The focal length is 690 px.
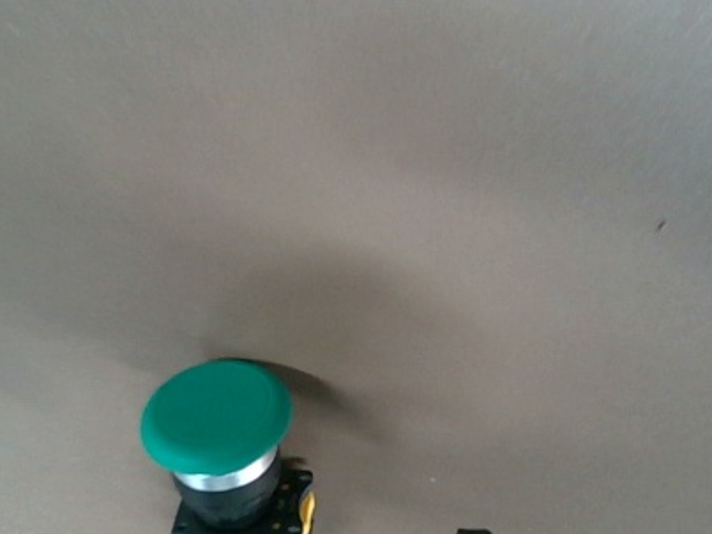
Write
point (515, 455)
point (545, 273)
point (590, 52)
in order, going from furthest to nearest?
1. point (515, 455)
2. point (545, 273)
3. point (590, 52)

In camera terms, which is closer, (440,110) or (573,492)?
(440,110)

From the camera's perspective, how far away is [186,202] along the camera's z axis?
15.8cm

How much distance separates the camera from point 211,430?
0.161 m

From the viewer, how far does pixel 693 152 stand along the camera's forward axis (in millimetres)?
145

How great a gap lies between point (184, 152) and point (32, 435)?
107 mm

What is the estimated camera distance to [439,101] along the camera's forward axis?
0.471 feet

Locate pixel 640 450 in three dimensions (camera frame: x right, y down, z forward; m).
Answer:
(0.073, 0.048, 0.182)

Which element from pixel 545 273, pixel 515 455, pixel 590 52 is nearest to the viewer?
pixel 590 52

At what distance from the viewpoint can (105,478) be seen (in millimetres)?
203

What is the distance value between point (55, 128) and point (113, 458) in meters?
0.101

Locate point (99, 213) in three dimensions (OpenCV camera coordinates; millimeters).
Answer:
(-62, -13, 161)

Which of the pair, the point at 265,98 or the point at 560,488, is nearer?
the point at 265,98

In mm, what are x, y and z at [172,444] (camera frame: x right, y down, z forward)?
(-44, 42, 158)

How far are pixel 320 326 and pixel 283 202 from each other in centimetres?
3.4

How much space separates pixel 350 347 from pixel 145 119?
74mm

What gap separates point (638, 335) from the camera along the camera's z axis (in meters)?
0.166

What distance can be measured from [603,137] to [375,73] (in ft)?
0.158

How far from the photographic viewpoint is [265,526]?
0.574 feet

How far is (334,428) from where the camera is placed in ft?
0.613

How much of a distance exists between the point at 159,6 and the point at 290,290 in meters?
0.070

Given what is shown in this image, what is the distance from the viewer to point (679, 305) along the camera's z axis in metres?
0.161

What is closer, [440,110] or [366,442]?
[440,110]
